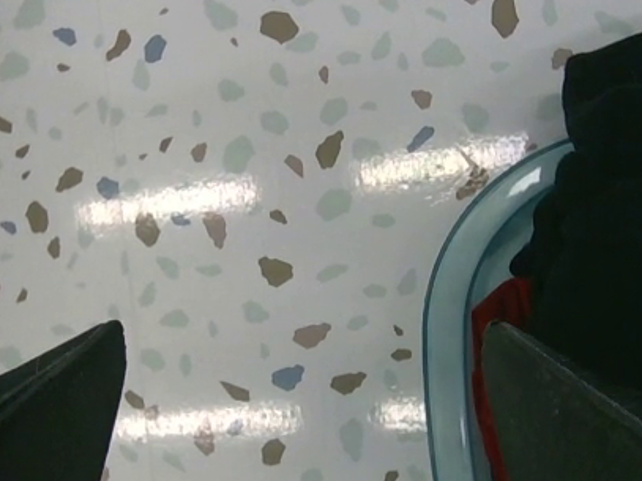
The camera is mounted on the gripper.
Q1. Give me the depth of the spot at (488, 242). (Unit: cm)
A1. 23.4 cm from the camera.

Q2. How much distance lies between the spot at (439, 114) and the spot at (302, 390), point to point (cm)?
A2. Roughly 15.7 cm.

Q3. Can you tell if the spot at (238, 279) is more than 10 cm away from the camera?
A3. Yep

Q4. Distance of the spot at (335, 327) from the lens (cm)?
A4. The spot at (335, 327) sits about 32.1 cm away.

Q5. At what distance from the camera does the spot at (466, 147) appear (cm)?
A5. Somewhere near 30.6 cm.

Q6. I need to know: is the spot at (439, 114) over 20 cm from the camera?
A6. Yep

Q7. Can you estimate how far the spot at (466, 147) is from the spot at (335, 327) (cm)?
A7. About 11.1 cm, straight-line.

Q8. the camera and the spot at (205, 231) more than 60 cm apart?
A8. Nope

